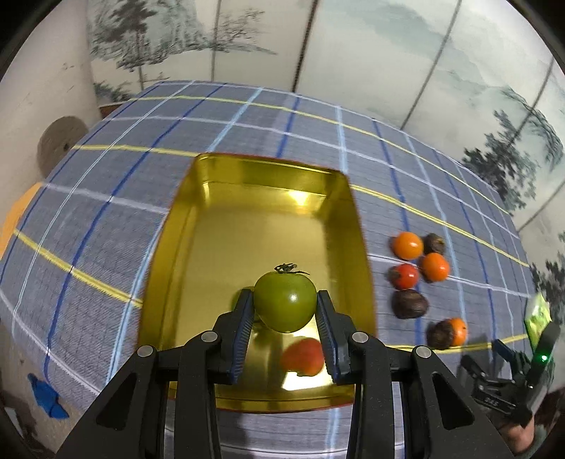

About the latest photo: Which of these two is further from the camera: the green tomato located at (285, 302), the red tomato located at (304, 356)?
red tomato
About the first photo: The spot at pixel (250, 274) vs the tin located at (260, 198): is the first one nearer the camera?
Yes.
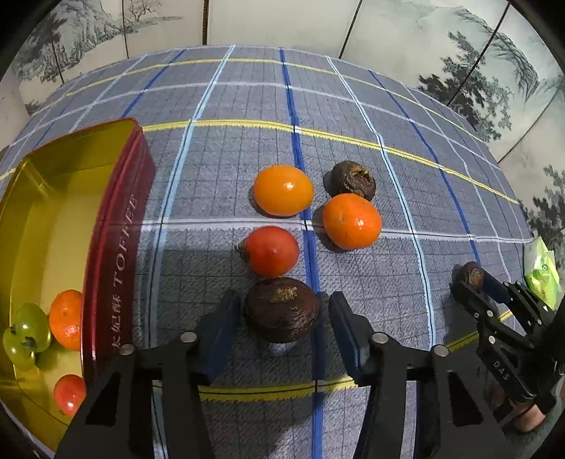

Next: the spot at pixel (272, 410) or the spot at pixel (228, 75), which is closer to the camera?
spot at pixel (272, 410)
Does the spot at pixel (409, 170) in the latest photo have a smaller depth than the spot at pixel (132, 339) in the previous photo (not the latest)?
No.
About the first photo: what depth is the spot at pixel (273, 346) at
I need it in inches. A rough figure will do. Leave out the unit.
7
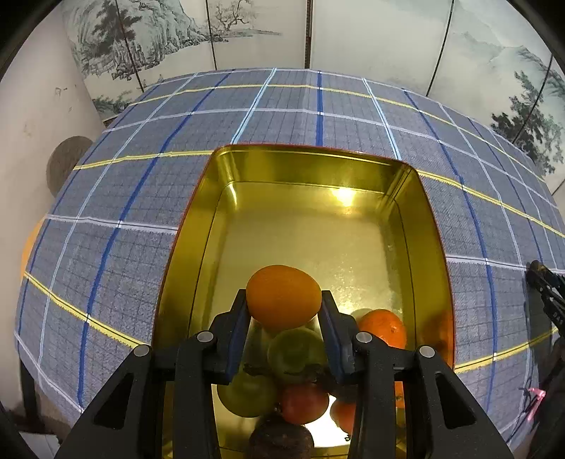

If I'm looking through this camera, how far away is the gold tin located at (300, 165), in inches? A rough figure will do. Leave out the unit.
7
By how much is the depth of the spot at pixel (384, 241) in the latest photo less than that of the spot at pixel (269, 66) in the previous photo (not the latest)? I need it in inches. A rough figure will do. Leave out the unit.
4
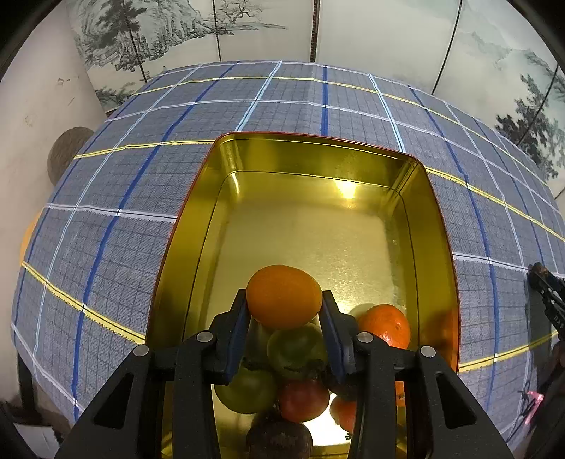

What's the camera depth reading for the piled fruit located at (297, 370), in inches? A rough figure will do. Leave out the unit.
4
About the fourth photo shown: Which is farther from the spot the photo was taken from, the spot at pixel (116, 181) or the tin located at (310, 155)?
spot at pixel (116, 181)
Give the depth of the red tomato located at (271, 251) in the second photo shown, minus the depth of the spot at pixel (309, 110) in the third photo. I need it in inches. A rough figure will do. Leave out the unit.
-7
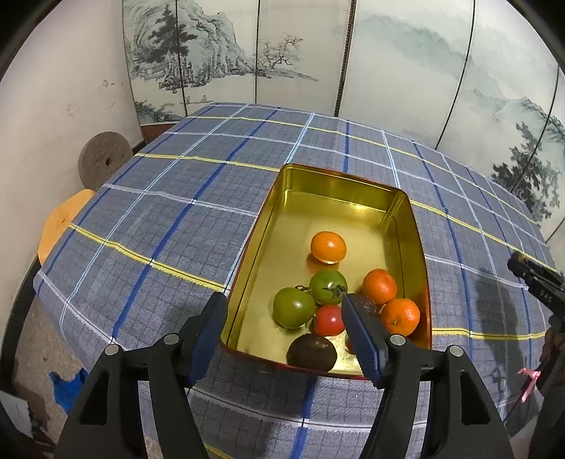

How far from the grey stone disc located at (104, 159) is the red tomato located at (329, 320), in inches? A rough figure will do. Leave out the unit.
64
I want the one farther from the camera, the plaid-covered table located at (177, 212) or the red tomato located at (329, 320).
plaid-covered table
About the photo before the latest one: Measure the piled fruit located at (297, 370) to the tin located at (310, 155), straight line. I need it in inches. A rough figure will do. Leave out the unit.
6
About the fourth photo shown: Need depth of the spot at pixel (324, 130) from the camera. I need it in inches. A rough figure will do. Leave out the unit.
9
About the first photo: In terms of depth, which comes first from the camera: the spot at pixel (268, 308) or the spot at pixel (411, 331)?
spot at pixel (268, 308)
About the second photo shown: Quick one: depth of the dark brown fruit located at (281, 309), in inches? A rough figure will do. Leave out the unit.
4
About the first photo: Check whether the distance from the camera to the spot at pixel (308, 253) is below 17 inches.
Yes.
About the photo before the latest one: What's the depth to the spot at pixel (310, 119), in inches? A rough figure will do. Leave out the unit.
10
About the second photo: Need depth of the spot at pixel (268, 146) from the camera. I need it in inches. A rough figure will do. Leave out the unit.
7
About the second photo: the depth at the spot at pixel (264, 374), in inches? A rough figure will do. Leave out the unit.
4
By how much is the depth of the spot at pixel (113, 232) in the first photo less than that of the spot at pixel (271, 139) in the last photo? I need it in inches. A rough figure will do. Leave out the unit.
9
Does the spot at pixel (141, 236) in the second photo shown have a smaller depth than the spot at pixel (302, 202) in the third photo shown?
Yes.
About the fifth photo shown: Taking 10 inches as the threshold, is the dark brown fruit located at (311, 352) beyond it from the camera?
No.
